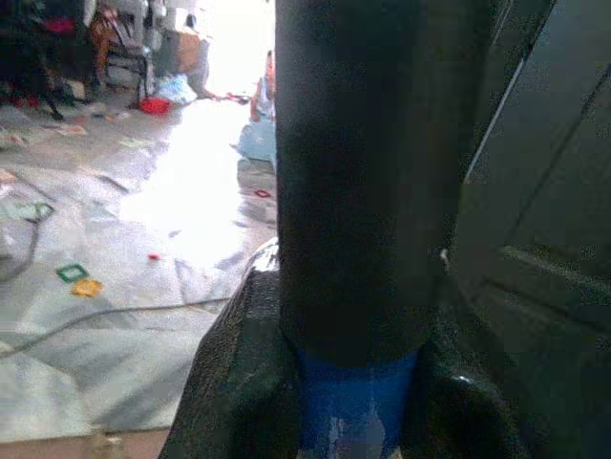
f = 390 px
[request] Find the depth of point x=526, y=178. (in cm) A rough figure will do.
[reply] Somewhere near 75 centimeters.
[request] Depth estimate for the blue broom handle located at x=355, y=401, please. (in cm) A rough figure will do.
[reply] It's roughly 6 centimeters from the lens.
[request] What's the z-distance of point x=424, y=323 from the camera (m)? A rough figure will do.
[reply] Estimated at 0.06 meters.
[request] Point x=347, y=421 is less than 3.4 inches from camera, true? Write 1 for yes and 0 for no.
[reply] 1
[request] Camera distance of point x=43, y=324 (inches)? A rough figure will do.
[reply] I'd estimate 42 inches.
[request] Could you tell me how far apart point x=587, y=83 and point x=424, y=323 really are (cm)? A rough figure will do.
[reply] Somewhere around 80 centimeters.
